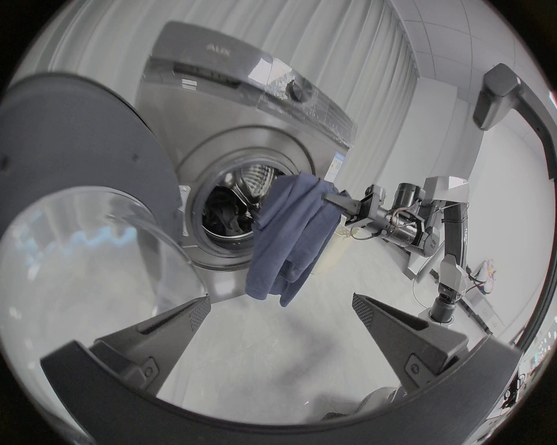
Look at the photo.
Q: Compute the norm of the vector from the blue cloth at pixel 294,226 to the washing machine at pixel 236,121.
1) 0.160 meters
2) 0.233 meters
3) 0.340 meters
A: 2
Q: how wide the blue cloth is?
1) 0.286 meters
2) 0.152 meters
3) 0.043 meters
4) 0.081 meters
A: 2
